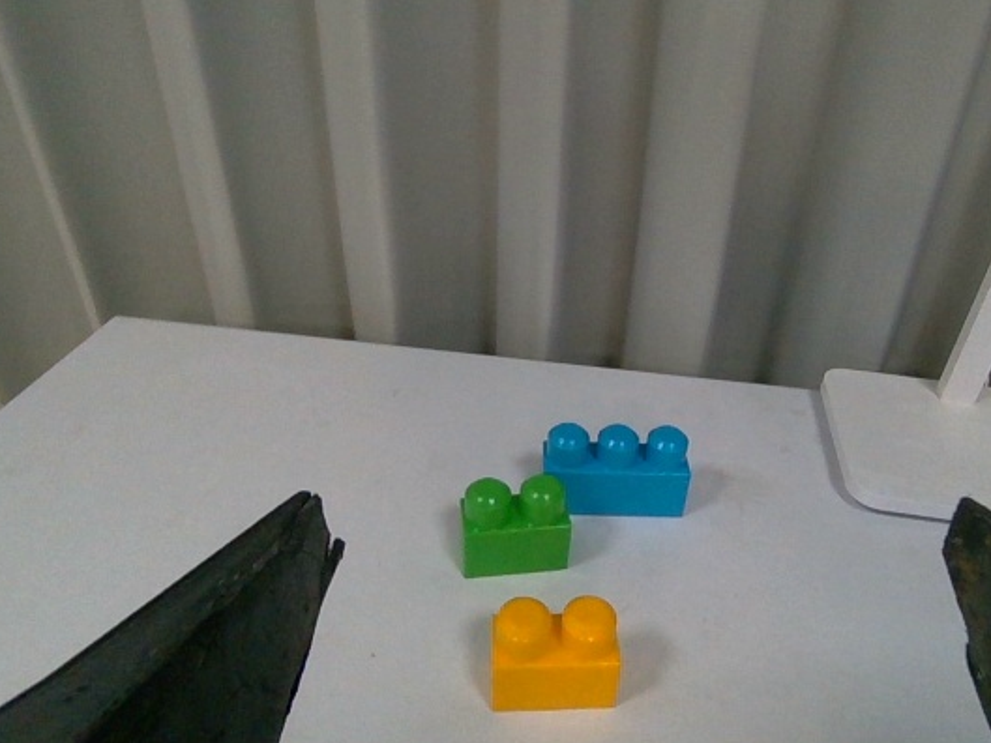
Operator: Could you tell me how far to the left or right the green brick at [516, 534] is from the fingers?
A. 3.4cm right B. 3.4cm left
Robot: B
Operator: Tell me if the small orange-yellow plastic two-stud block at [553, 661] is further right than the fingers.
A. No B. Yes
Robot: A
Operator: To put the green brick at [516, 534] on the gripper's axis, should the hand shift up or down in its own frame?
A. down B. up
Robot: A
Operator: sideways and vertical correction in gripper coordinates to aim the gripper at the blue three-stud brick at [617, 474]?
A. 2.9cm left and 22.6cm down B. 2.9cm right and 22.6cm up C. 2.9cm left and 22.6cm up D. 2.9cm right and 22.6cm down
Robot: D
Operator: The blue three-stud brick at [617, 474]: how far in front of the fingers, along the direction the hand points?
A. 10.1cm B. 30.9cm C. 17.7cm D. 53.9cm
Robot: B
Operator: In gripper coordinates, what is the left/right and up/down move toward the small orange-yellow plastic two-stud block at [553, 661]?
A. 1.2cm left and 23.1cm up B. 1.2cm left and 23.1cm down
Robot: B
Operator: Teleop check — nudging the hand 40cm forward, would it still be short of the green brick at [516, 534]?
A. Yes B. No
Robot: B
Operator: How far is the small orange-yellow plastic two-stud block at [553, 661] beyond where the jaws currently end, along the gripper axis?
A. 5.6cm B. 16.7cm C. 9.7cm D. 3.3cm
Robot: B
